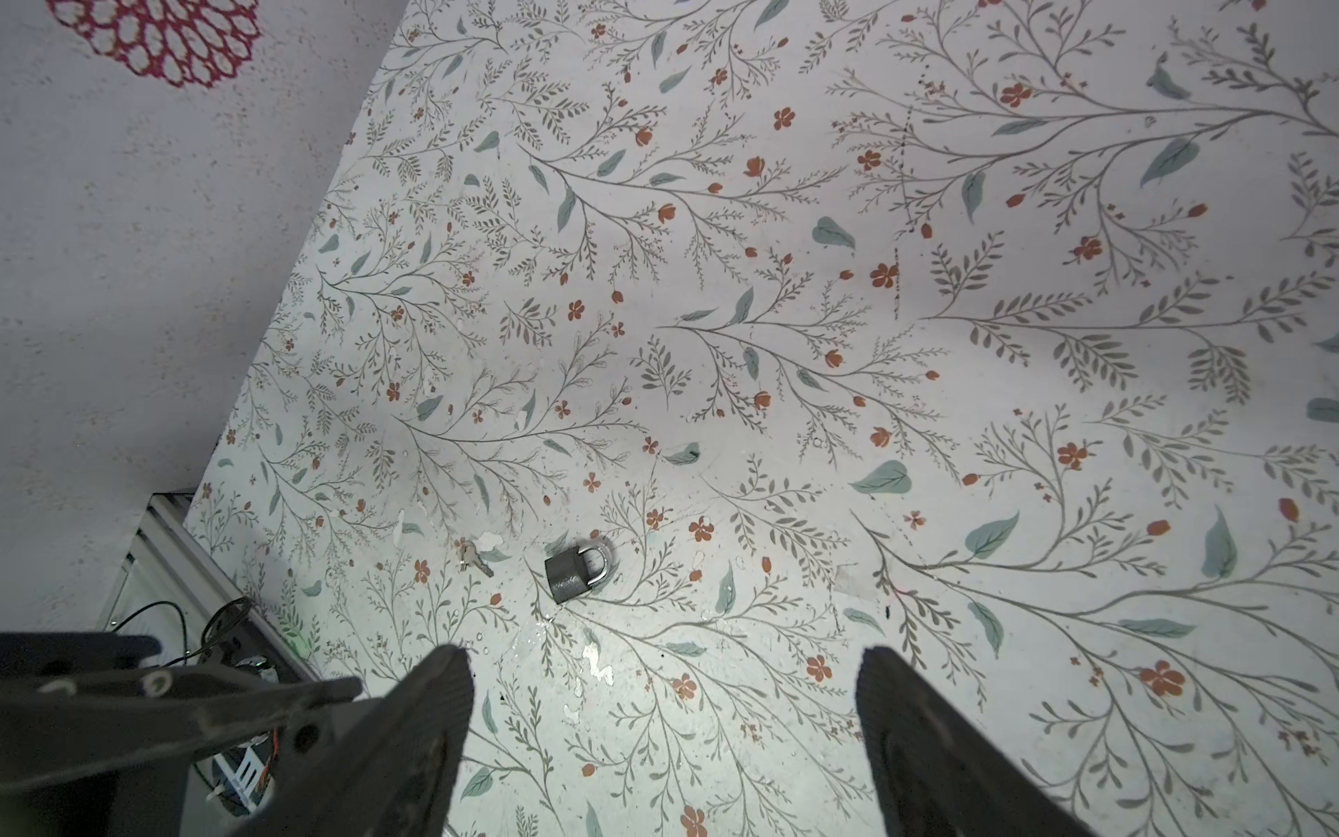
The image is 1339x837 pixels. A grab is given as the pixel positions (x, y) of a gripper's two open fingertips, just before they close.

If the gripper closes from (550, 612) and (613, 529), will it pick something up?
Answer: Yes

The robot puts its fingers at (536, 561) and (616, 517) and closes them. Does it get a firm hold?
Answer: No

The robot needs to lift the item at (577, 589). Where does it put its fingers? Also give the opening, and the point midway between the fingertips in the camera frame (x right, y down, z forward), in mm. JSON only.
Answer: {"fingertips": [[573, 531], [593, 607]], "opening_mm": 53, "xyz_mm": [-61, 112, 349]}

